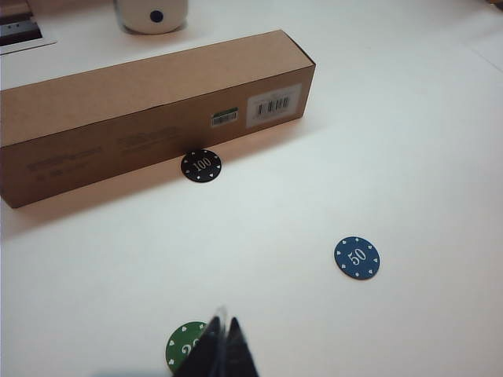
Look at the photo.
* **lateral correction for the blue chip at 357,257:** right
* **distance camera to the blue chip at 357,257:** 12 inches
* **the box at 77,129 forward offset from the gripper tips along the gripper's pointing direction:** 8 inches
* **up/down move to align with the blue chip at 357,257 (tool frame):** down 5 inches
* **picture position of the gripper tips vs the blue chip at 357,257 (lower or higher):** lower
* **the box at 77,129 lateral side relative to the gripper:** left
